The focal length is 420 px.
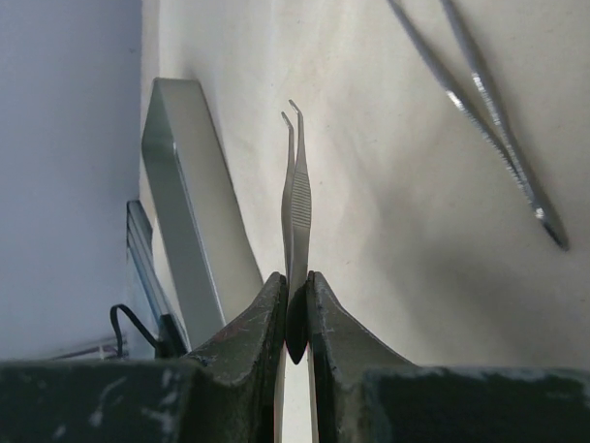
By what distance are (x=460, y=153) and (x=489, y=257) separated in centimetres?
3.0

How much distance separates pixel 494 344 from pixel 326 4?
0.445 ft

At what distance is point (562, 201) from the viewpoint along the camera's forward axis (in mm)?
95

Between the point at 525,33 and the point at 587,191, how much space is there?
41 mm

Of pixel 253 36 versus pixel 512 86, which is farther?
pixel 253 36

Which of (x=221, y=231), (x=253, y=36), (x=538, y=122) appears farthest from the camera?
(x=221, y=231)

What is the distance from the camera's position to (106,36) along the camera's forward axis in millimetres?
477

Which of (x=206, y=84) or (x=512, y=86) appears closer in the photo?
(x=512, y=86)

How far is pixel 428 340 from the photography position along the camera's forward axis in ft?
0.450

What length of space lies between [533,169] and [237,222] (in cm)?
18.3

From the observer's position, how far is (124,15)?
1.551 ft

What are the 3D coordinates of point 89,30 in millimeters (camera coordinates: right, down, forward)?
(-226, -211, 467)

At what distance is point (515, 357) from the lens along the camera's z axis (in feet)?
0.362

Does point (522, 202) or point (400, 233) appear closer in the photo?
point (522, 202)

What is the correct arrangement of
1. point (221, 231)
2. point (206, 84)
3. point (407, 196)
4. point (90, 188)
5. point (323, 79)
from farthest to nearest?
point (90, 188)
point (206, 84)
point (221, 231)
point (323, 79)
point (407, 196)

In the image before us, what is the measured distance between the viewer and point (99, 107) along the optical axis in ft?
1.694

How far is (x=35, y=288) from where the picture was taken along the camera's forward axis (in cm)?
61.5

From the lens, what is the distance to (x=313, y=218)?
188mm

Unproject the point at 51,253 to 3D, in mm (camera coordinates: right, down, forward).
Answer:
(-342, 45, 598)

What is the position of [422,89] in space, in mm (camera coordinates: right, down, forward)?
(39, -40, 127)

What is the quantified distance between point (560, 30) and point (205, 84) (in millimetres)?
227

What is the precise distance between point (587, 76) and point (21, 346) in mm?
787

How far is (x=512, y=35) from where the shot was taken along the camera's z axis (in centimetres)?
10.1
